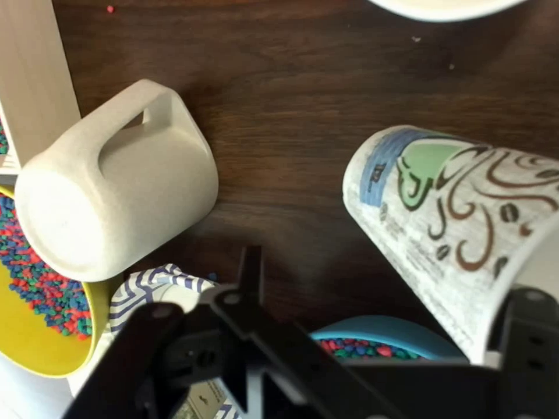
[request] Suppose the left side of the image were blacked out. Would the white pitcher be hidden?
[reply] yes
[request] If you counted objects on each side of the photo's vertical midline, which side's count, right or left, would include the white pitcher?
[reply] left
